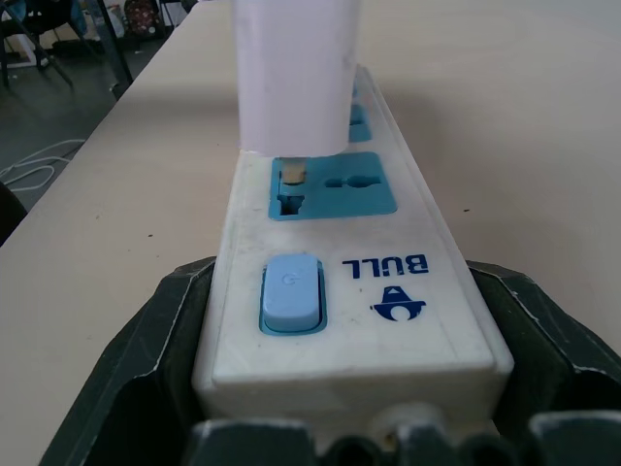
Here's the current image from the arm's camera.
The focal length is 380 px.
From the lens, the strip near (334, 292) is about 0.073 metres away.
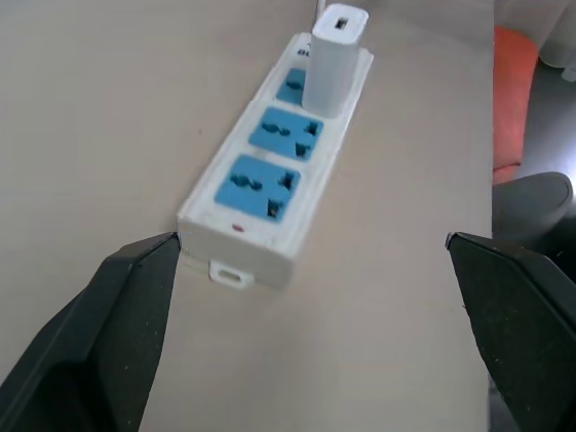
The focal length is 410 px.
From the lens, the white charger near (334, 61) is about 0.201 metres away.
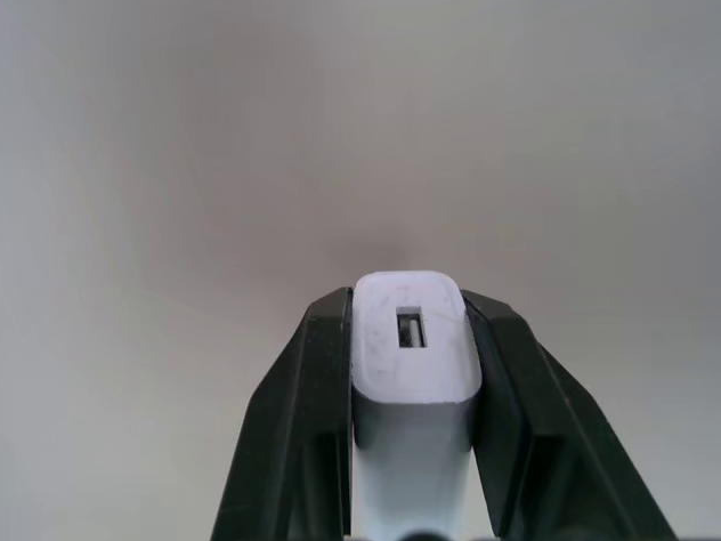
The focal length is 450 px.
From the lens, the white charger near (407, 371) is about 0.074 metres away.
